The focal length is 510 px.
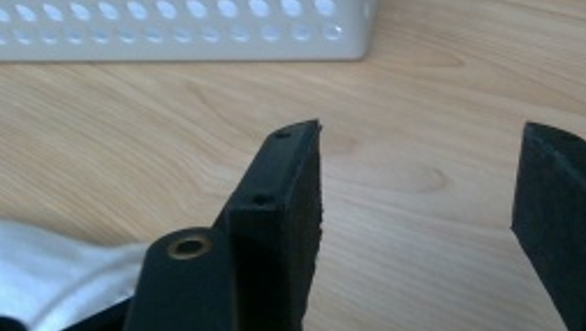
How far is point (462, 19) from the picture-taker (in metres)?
0.241

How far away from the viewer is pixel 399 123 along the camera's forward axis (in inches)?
8.49

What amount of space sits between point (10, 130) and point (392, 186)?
0.195 m

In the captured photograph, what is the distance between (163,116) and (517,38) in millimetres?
175

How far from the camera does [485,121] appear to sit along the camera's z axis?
0.205 metres

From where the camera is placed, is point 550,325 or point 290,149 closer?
point 290,149

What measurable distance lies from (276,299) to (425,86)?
16.7 centimetres

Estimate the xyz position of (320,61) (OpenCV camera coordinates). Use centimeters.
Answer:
(1.4, -5.2, 24.8)

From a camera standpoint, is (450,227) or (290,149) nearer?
(290,149)

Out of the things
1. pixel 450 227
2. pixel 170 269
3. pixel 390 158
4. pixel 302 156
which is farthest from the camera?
pixel 390 158

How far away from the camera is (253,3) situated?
0.730 feet

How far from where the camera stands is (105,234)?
0.732ft

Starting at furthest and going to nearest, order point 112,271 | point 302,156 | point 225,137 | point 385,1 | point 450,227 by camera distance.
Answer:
point 385,1, point 225,137, point 450,227, point 112,271, point 302,156

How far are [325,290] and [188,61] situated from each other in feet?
0.482

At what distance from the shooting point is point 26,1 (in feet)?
0.828

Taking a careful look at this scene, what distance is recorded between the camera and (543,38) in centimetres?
22.2

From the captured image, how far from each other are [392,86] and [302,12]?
0.172 ft

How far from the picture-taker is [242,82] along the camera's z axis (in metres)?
0.253

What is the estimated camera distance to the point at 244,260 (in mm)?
77

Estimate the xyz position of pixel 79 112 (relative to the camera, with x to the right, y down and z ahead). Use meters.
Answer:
(-0.105, -0.027, 0.269)

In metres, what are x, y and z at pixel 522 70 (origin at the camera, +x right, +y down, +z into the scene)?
(0.104, -0.043, 0.215)

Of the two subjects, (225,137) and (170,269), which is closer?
(170,269)

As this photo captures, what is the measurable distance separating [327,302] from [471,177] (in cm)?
7.4
